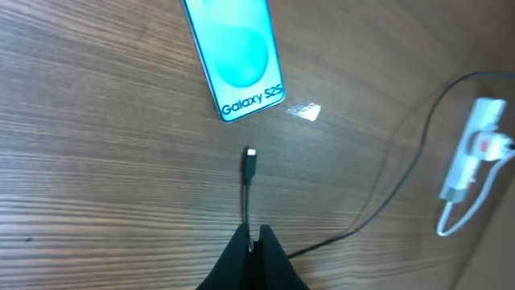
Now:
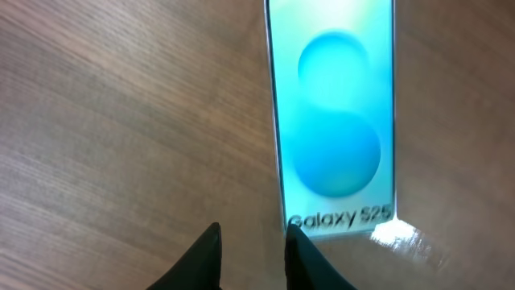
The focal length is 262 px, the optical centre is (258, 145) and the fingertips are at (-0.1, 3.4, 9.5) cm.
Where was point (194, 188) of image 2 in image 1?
[149, 103]
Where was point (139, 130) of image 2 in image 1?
[93, 69]
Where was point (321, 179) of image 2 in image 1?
[235, 76]
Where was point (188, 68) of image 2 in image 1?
[117, 9]
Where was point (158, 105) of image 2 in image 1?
[102, 45]
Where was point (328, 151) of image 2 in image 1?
[236, 56]
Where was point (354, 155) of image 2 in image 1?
[252, 55]
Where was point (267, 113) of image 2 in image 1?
[187, 36]
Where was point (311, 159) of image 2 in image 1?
[226, 62]
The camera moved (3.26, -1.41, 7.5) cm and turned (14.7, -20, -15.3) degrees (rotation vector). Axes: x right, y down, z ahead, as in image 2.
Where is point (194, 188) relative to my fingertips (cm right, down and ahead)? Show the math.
In image 1: (149, 103)
Lens distortion: small
Without the rotation = (149, 103) rotated by (-14.7, 20, 15.3) degrees = (251, 158)
Disparity in x = 251 - 194 = 57 px
Pixels from centre = 251 - 258 = -7 px
Depth = (focal length * move right - pixels from centre * move ahead) / disparity = (262 * 3.26 - (-7) * 7.5) / 57 = (854.12 - (-52.5)) / 57 = 906.62 / 57 = 15.9 cm
Right of the camera = (x - centre x) * depth / focal length = (194 - 258) * 15.9 / 262 = -3.9 cm
Down from the camera = (y - centre y) * depth / focal length = (188 - 145) * 15.9 / 262 = 2.6 cm
Offset = (right, down, depth) - fingertips = (-3.9, 2.6, 15.9) - (-0.1, 3.4, 9.5) = (-3.8, -0.8, 6.4) cm
Between the fingers? no
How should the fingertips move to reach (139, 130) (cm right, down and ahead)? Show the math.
In image 1: (93, 69)
Lens distortion: small
Without the rotation = (93, 69) rotated by (-14.7, 20, 15.3) degrees = (218, 120)
Disparity in x = 218 - 139 = 79 px
Pixels from centre = 218 - 258 = -40 px
Depth = (focal length * move right - pixels from centre * move ahead) / disparity = (262 * 3.26 - (-40) * 7.5) / 79 = (854.12 - (-300)) / 79 = 1154.12 / 79 = 14.6 cm
Right of the camera = (x - centre x) * depth / focal length = (139 - 258) * 14.6 / 262 = -6.6 cm
Down from the camera = (y - centre y) * depth / focal length = (130 - 145) * 14.6 / 262 = -0.8 cm
Offset = (right, down, depth) - fingertips = (-6.6, -0.8, 14.6) - (-0.1, 3.4, 9.5) = (-6.5, -4.2, 5.1) cm
Between the fingers? no
